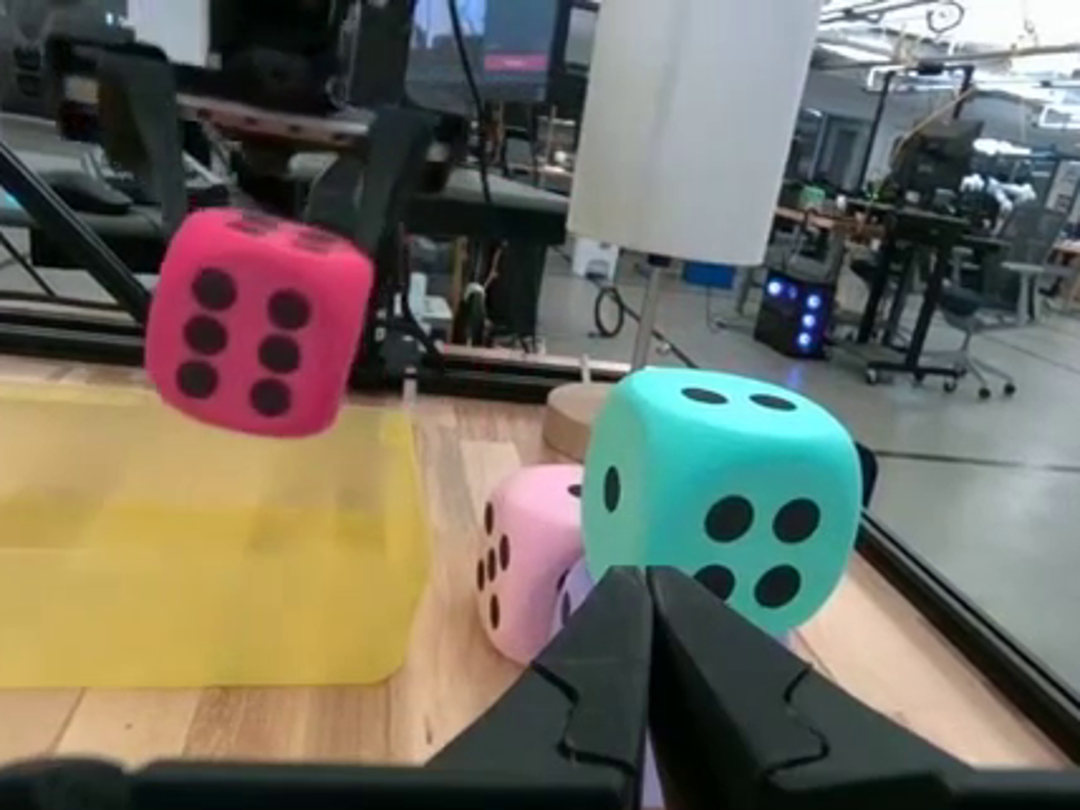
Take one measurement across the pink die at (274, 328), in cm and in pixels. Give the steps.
True size ≈ 8.1 cm
Edge pixels: (152, 298), (357, 349)
Size in pixels = √((357 − 152)² + (349 − 298)²) = 211 px
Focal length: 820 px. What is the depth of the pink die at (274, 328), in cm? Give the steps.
Depth = focal length × true size / size in pixels = 820 × 8.1 / 211 = 31.5 cm
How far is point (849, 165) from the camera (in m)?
4.870
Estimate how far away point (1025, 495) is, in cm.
323.4
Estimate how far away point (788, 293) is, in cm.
487.9
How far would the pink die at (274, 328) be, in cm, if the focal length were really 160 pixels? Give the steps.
Depth = focal length × true size / size in pixels = 160 × 8.1 / 211 = 6.1 cm
